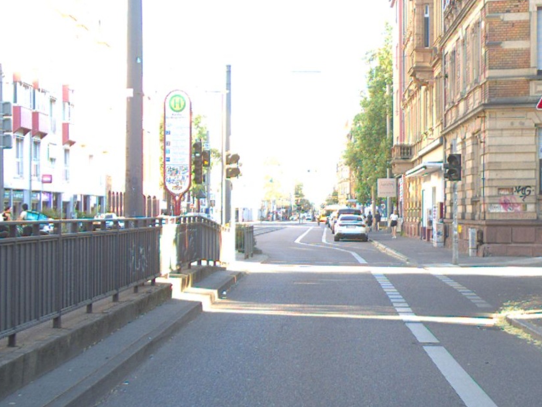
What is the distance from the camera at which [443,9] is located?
45617 mm

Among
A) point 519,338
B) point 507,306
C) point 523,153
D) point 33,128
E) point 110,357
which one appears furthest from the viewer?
point 33,128

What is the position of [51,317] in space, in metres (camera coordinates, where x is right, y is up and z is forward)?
(-1.96, -0.98, 9.69)

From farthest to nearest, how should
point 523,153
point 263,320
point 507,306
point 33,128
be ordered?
point 33,128
point 523,153
point 507,306
point 263,320

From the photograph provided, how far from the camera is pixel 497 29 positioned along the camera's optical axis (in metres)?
33.8

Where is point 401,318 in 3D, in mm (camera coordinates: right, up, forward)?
(1960, -1651, 15780)

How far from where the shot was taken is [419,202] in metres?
58.8

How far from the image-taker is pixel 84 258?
1102 cm

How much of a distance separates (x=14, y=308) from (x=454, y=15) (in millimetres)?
35427

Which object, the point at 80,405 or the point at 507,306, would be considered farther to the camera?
the point at 507,306

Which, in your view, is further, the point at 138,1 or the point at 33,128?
the point at 33,128

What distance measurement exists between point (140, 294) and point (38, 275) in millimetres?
4966

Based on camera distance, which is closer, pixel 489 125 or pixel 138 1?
pixel 138 1

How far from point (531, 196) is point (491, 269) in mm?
6693

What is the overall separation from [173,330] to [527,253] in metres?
22.5

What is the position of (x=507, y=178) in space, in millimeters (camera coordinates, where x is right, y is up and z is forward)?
(7636, 783, 33693)

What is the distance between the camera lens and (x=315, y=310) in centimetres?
1682

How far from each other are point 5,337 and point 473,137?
31.1m

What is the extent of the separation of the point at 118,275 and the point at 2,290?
4.65m

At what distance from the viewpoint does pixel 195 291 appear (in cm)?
1810

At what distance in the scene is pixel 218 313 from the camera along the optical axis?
628 inches

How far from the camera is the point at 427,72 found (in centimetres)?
5070

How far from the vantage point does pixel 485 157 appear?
34.6 metres
